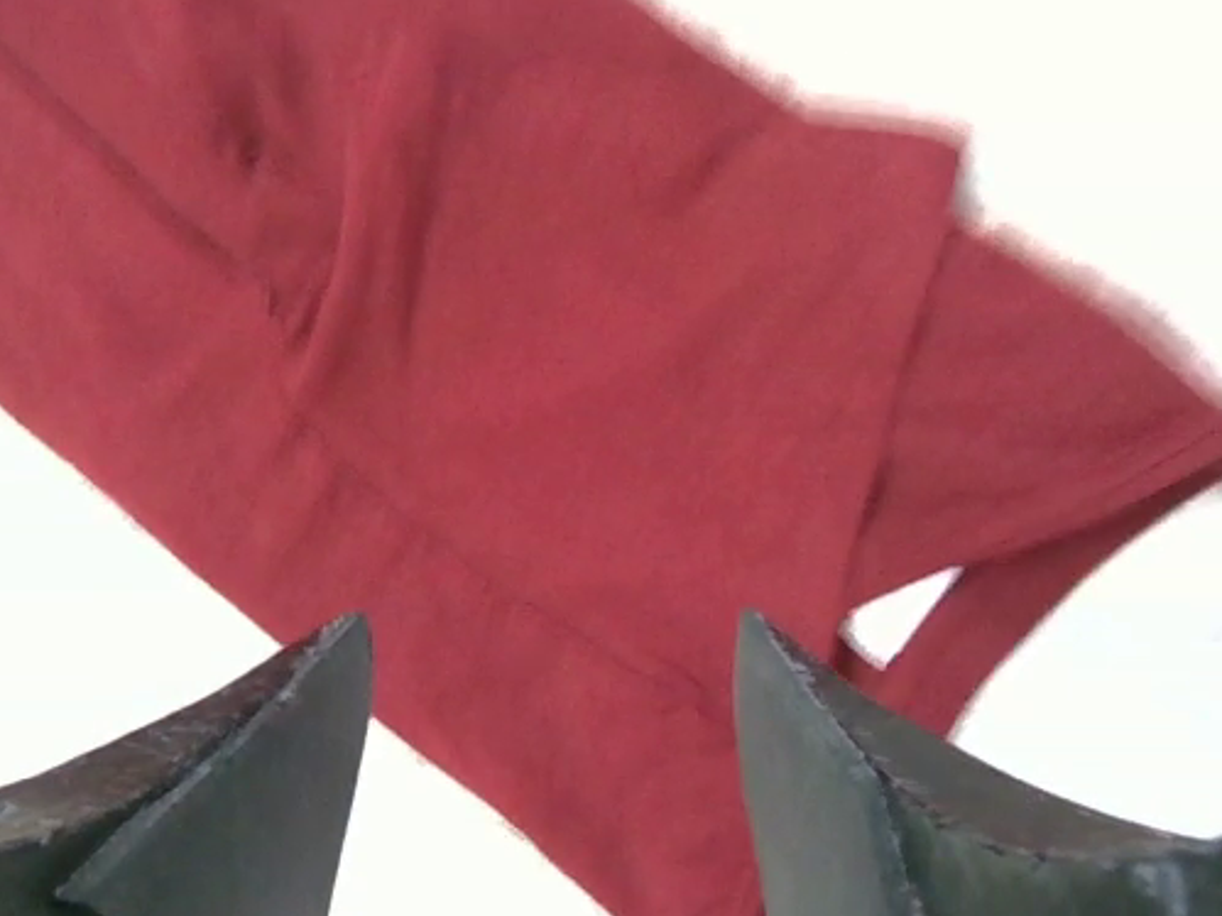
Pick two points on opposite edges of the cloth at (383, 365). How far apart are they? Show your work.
Physical span ≈ 22.6 cm
Edges: (206, 579), (671, 20)
Apparent span = √((671 − 206)² + (579 − 20)²) = 727 px
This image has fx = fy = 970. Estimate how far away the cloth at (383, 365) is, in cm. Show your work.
Distance = focal length × physical span / apparent span = 970 × 22.6 / 727 = 30.2 cm
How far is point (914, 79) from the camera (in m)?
0.26
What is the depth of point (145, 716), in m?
0.37
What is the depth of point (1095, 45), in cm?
24.4
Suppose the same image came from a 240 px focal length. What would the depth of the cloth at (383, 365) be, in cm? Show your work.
Distance = focal length × physical span / apparent span = 240 × 22.6 / 727 = 7.5 cm
